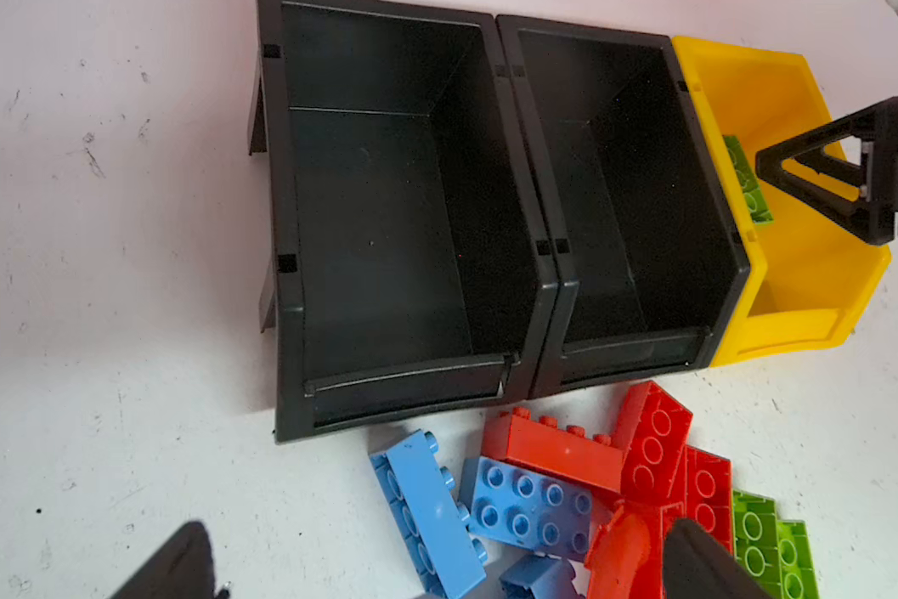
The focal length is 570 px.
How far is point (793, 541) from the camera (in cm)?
33.2
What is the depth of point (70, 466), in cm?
23.2
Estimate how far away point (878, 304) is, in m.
0.444
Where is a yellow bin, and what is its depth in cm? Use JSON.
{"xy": [816, 271], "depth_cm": 39.0}
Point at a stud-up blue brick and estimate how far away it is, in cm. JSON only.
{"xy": [448, 554], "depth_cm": 24.9}
